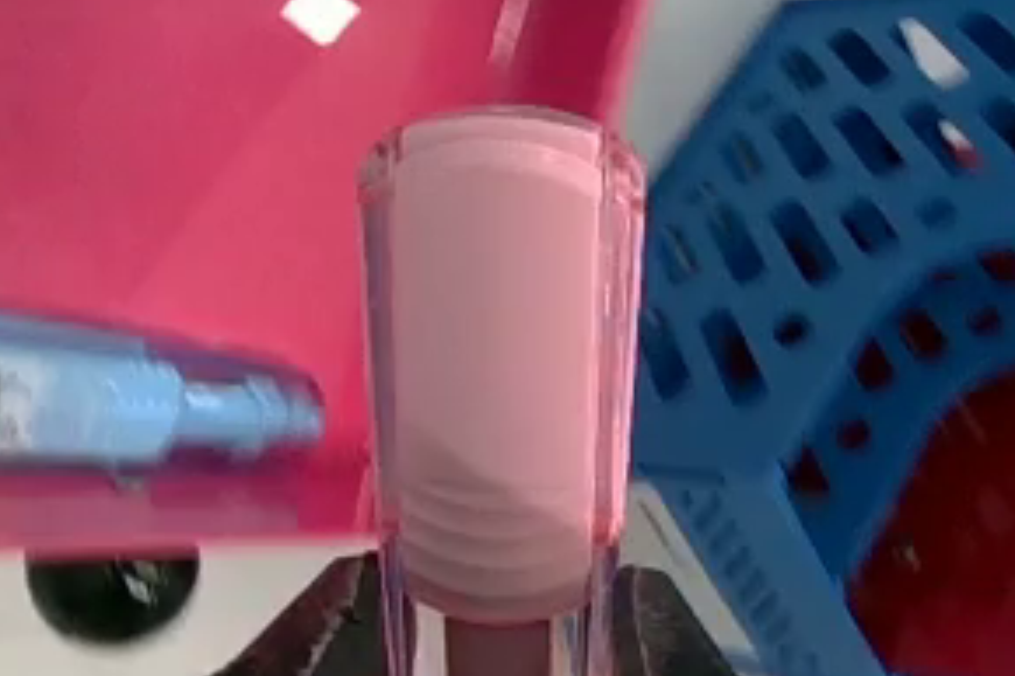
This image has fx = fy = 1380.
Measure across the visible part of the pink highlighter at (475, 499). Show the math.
Real size: about 2.6 cm
Edge pixels: (376, 499), (624, 499)
Size in the image = 624 - 376 = 248 px
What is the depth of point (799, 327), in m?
0.43
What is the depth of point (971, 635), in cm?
42.0
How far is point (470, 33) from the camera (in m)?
0.28
